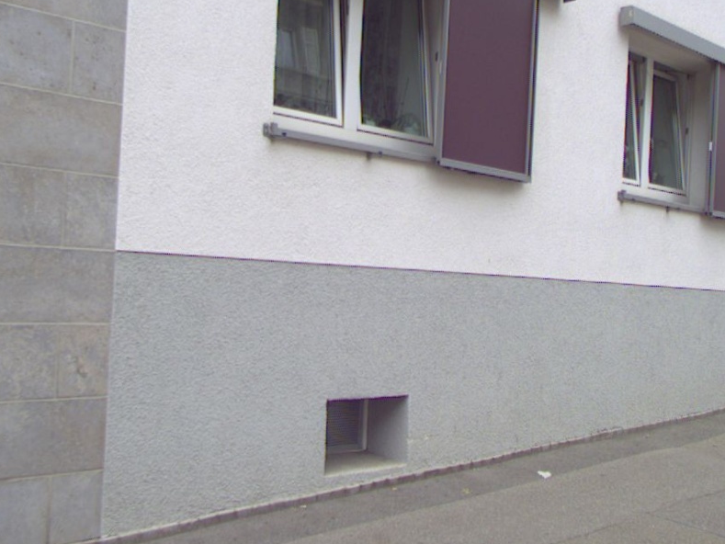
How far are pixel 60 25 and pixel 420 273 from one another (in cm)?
254

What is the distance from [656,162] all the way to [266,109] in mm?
5050

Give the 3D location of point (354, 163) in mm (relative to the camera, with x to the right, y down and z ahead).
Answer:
(-53, -584, 5103)

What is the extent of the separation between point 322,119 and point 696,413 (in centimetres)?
440

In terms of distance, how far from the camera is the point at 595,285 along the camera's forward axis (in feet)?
22.2

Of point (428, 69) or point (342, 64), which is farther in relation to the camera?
point (428, 69)

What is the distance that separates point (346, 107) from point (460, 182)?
88 cm

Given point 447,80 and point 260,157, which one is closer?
point 260,157

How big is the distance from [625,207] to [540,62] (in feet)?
4.62

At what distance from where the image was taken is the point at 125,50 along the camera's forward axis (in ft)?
13.0

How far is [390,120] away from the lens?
6.16 m

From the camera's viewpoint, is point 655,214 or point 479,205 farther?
point 655,214

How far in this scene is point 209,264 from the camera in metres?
4.40

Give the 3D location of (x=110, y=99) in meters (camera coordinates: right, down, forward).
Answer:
(-1.12, -0.74, 3.99)

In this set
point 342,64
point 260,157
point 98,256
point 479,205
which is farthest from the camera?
point 479,205

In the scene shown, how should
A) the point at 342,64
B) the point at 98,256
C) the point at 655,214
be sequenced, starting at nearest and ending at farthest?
the point at 98,256, the point at 342,64, the point at 655,214

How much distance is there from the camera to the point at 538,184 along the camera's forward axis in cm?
631

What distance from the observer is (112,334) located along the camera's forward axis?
403cm

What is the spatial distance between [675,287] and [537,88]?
2356mm

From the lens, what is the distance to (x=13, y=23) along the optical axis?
12.0 feet

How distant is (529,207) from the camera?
20.4 feet

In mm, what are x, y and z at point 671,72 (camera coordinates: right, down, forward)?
(2725, -1706, 8273)

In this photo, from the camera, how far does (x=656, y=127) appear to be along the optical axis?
853 cm
